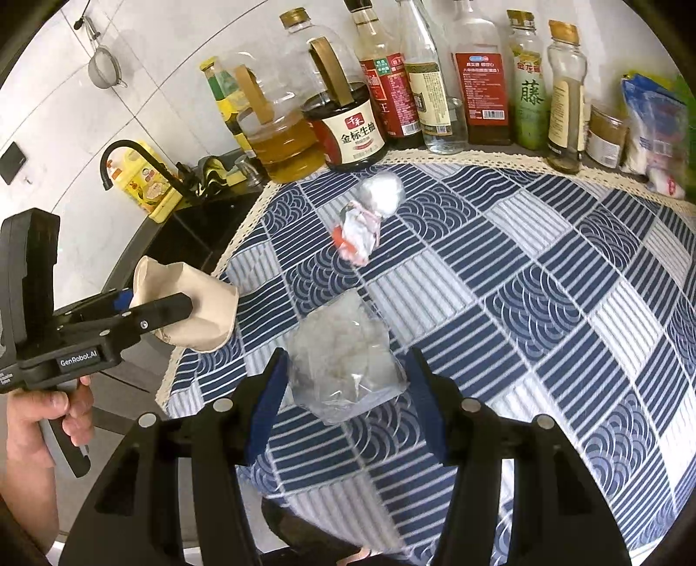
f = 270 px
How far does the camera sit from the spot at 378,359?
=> 10.7 centimetres
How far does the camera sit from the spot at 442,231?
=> 25.7 centimetres
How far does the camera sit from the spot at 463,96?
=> 25.3 centimetres
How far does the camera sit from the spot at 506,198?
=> 24.6 centimetres
